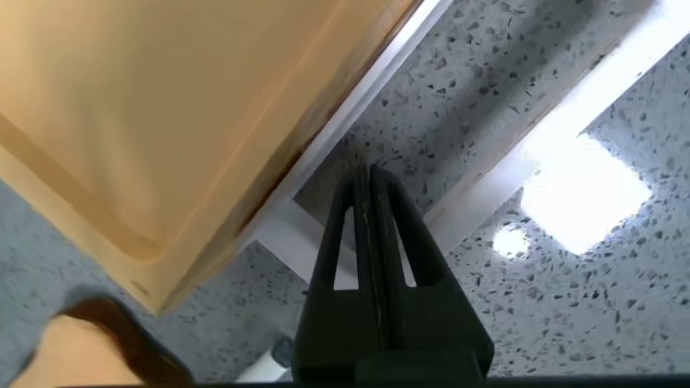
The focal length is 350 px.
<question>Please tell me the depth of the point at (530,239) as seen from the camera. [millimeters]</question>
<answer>144</answer>
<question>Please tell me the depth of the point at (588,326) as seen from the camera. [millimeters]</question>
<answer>147</answer>
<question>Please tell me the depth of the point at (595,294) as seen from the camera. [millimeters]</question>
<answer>144</answer>
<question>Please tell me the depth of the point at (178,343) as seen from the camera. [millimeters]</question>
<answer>200</answer>
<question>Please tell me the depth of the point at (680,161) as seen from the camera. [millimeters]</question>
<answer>126</answer>
